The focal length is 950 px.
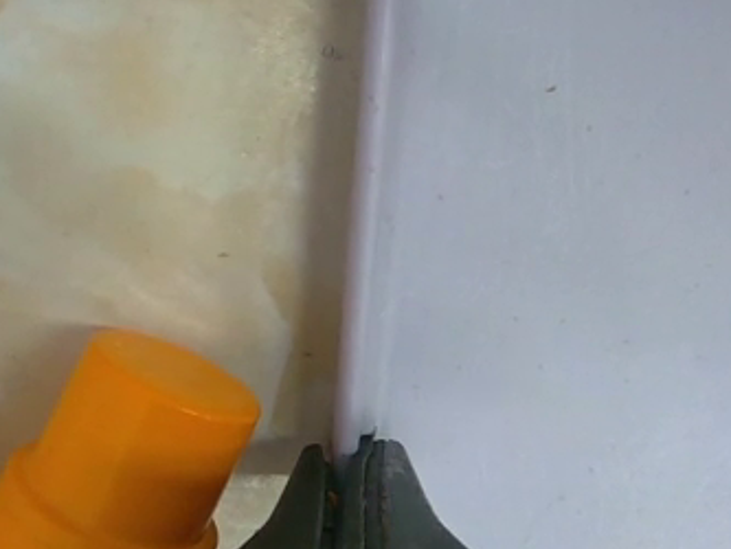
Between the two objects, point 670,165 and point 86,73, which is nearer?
point 86,73

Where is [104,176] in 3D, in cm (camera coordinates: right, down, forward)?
(-3.6, -1.3, 13.1)

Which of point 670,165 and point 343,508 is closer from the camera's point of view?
point 343,508

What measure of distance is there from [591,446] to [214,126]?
0.09 metres

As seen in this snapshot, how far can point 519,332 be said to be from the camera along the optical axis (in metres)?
0.15

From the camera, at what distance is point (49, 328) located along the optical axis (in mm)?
136

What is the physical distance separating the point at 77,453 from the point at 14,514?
0.040 feet

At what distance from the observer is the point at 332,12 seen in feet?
0.43

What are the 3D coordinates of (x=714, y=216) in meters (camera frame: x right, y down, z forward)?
(0.056, -0.009, 0.155)

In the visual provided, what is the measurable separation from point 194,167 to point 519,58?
0.05 metres

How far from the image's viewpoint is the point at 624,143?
14.7 centimetres

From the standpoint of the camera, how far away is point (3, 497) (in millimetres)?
123

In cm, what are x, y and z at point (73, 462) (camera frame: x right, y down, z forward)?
(-3.7, 2.4, 11.9)

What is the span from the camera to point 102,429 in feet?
0.39

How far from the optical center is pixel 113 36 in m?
0.13

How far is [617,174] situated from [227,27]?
0.207ft

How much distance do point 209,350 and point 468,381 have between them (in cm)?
4.2

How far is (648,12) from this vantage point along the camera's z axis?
0.462 ft

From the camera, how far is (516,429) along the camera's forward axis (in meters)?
0.16

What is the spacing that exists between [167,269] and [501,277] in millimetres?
51

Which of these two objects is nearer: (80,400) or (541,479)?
(80,400)
